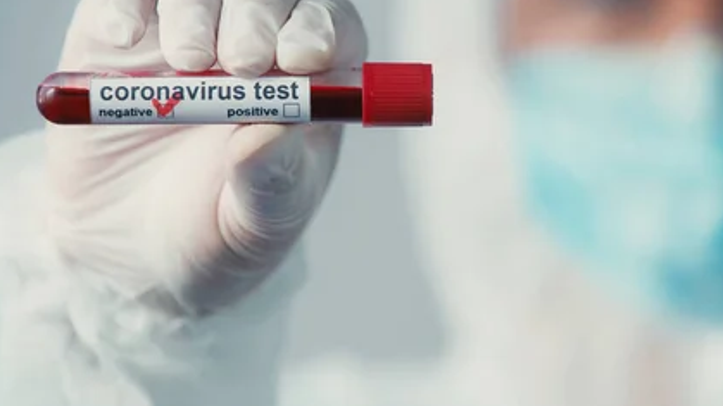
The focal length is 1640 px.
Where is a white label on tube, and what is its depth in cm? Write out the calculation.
Position in the image: (199, 101)
Edge pixels: (88, 101), (309, 99)
Span in the image = sqrt((309 - 88)^2 + (101 - 99)^2) = 221 px
True span ≈ 5.8 cm
Distance from the camera = focal length * true span / span in the image = 1640 * 5.8 / 221 = 43.0 cm
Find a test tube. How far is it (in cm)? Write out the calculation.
Position in the image: (242, 97)
Edge pixels: (38, 97), (432, 97)
Span in the image = 432 - 38 = 394 px
True span ≈ 10.4 cm
Distance from the camera = focal length * true span / span in the image = 1640 * 10.4 / 394 = 43.3 cm
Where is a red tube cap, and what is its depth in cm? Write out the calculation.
Position in the image: (397, 94)
Edge pixels: (363, 94), (432, 95)
Span in the image = sqrt((432 - 363)^2 + (95 - 94)^2) = 69 px
True span ≈ 1.8 cm
Distance from the camera = focal length * true span / span in the image = 1640 * 1.8 / 69 = 42.8 cm
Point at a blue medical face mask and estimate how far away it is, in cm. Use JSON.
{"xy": [711, 166], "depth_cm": 57.3}
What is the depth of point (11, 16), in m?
0.570
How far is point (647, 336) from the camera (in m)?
0.591
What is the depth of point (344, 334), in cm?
58.0
